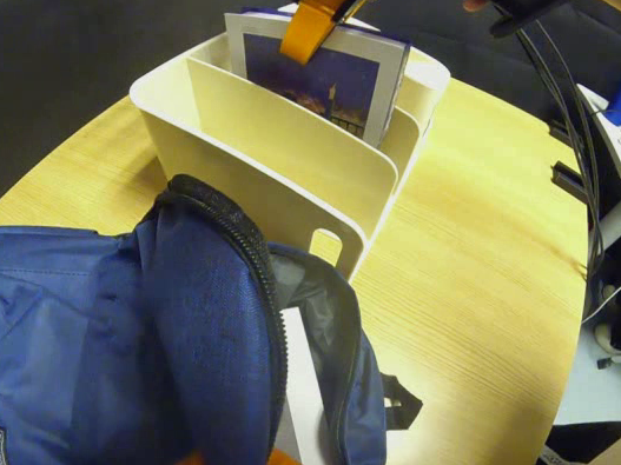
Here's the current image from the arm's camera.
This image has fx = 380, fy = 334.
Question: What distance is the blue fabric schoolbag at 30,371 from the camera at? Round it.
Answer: approx. 9 inches

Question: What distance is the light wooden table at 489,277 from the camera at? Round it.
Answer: approx. 16 inches

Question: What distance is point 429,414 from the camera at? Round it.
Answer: approx. 12 inches

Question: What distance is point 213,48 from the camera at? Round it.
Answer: approx. 14 inches

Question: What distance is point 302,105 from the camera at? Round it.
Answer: approx. 14 inches

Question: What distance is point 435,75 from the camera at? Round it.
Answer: approx. 16 inches

